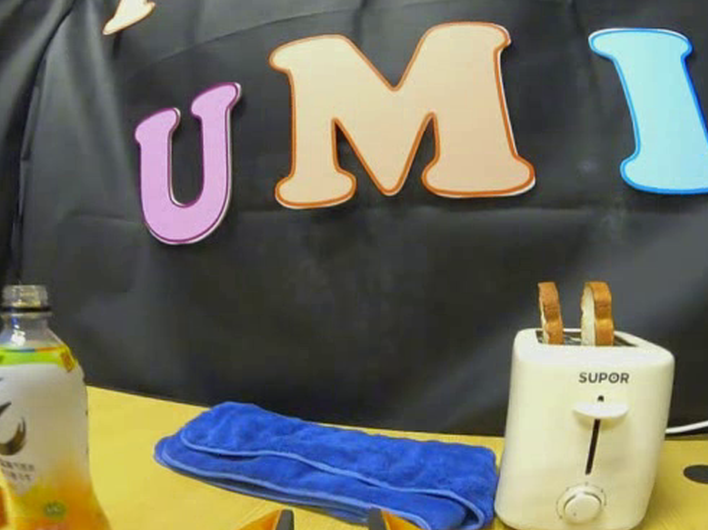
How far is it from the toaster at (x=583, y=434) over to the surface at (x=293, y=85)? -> 70.5 cm.
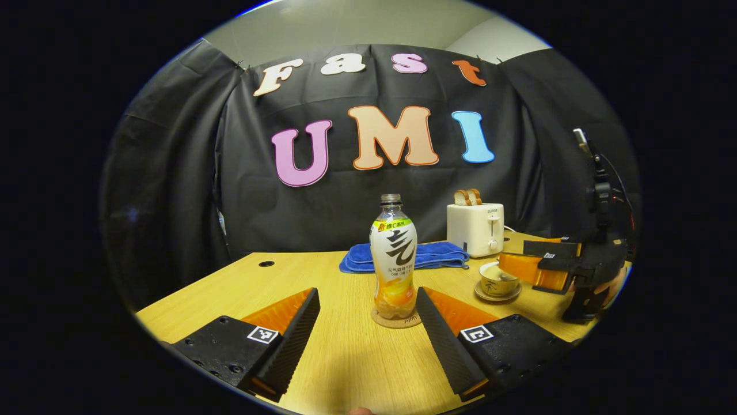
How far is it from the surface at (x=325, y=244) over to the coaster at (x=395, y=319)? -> 54.5 cm.
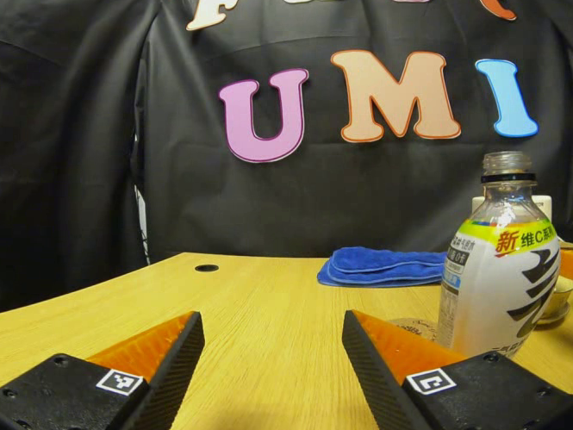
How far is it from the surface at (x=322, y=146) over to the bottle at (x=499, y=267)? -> 68.5 cm.
